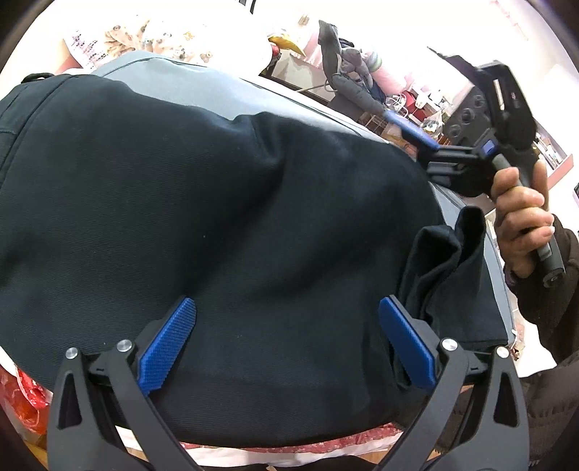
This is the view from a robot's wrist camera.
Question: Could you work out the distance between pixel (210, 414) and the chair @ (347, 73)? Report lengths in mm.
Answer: around 1679 millimeters

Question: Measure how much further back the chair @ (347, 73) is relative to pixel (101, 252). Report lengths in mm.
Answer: around 1089 millimeters

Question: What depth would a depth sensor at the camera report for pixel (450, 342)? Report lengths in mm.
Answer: around 62 millimeters

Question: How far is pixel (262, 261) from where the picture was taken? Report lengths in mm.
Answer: around 121 millimeters

